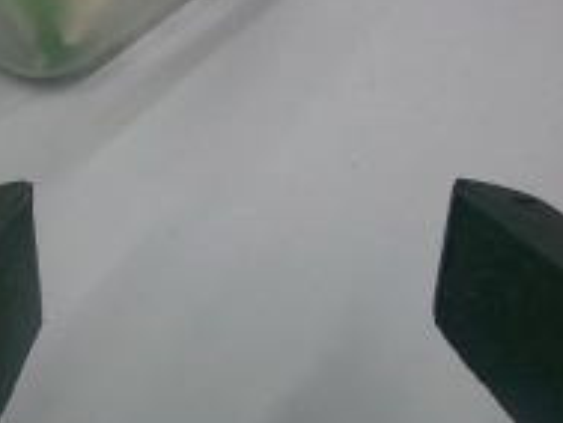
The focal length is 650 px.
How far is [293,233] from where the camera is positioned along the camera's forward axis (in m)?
0.182

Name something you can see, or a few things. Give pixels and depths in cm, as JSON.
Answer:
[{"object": "bin", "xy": [13, 7], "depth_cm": 19.9}]

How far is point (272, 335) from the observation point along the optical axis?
159mm

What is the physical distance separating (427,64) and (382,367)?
121mm

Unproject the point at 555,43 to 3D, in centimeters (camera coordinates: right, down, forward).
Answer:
(9.3, -5.8, 23.9)

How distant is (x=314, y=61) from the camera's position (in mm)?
236

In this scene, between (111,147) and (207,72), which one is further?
(207,72)

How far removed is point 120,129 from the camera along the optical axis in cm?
21.3

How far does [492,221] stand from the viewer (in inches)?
3.76

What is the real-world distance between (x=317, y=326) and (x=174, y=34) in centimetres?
14.0

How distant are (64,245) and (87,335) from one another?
0.032 meters

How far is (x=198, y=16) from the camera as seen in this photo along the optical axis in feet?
0.842

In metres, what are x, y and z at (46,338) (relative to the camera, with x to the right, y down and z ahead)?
(-0.061, 0.033, 0.158)

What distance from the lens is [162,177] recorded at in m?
0.197

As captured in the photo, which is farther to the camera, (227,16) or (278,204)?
(227,16)

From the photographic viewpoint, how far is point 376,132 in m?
0.210

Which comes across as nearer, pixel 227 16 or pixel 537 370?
pixel 537 370

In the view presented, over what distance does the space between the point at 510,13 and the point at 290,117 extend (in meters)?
0.098
